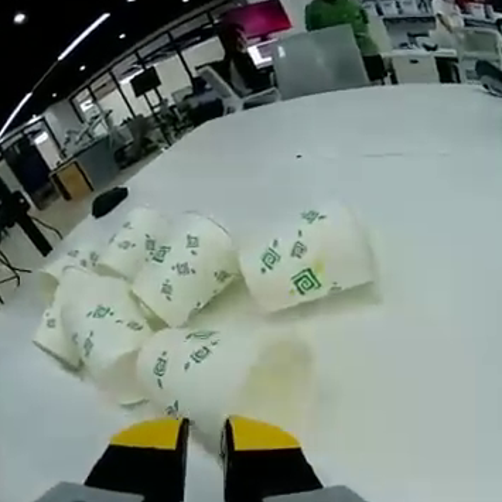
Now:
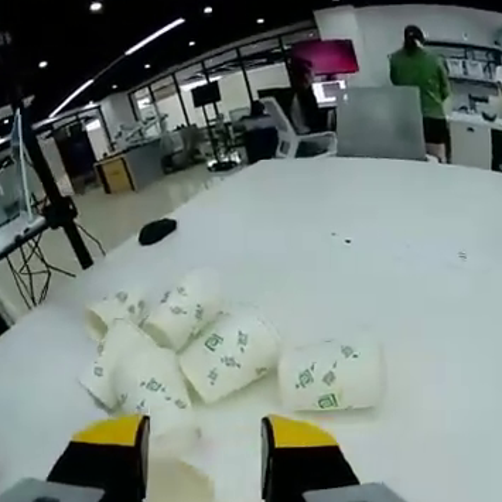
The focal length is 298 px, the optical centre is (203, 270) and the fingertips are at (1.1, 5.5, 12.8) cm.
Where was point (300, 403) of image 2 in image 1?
[272, 293]
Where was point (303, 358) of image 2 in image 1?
[262, 239]
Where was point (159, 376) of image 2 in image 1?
[107, 303]
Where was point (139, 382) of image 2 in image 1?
[86, 313]
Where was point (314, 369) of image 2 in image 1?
[277, 245]
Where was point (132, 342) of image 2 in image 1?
[80, 283]
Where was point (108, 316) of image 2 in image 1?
[58, 270]
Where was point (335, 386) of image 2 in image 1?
[309, 259]
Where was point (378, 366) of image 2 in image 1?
[355, 230]
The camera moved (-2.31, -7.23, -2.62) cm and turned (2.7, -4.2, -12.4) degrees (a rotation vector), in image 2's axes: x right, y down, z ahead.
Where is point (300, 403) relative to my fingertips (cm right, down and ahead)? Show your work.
Match in image 1: (272, 293)
Lens distortion: too large to triangulate
Depth by eye ≈ 21.5 cm
Right of the camera ≈ 7.9 cm
Down from the camera ≈ 10.8 cm
From the fingertips = (right, down, depth) - fingertips = (7.9, 10.8, 21.5) - (1.1, 5.5, 12.8) = (6.8, 5.3, 8.7) cm
Would the fingertips close on that exact spot? no
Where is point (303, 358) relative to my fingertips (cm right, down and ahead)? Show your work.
Match in image 1: (262, 239)
Lens distortion: too large to triangulate
Depth by eye ≈ 22.3 cm
Right of the camera ≈ 8.1 cm
Down from the camera ≈ 7.1 cm
From the fingertips = (right, down, depth) - fingertips = (8.1, 7.1, 22.3) - (1.1, 5.5, 12.8) = (7.0, 1.6, 9.5) cm
Would the fingertips close on that exact spot? no
